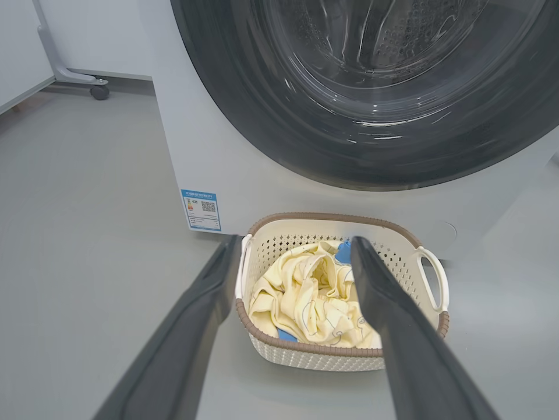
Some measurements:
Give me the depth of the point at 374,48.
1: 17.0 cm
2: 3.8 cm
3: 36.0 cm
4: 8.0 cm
3: 36.0 cm

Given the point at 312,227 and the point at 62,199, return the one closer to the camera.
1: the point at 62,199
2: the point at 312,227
2: the point at 312,227

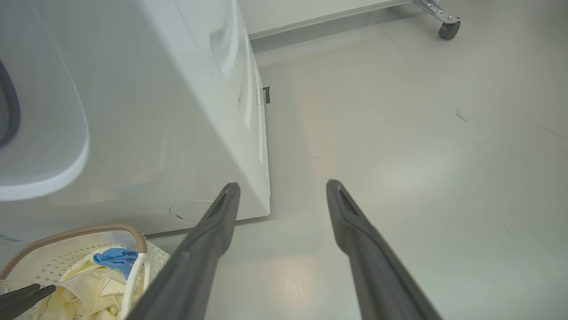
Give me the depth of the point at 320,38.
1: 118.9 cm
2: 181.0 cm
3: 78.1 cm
3: 78.1 cm

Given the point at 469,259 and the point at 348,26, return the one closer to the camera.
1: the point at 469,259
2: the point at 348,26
1: the point at 469,259

